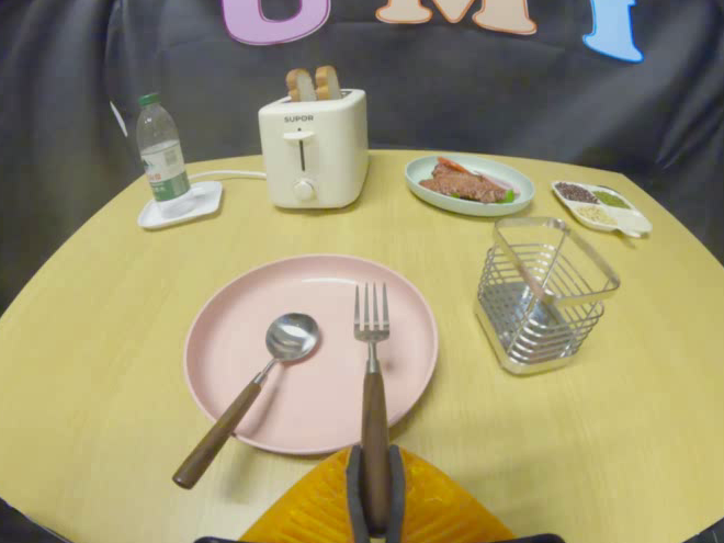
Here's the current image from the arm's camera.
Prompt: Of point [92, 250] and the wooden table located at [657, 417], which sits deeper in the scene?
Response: Point [92, 250] lies farther out.

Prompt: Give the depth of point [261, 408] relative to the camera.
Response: That's 10.0 inches.

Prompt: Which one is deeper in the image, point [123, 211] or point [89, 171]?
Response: Looks like point [89, 171].

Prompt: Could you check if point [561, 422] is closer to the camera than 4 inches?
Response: no

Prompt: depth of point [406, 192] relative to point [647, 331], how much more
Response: The gap is 10.0 inches.

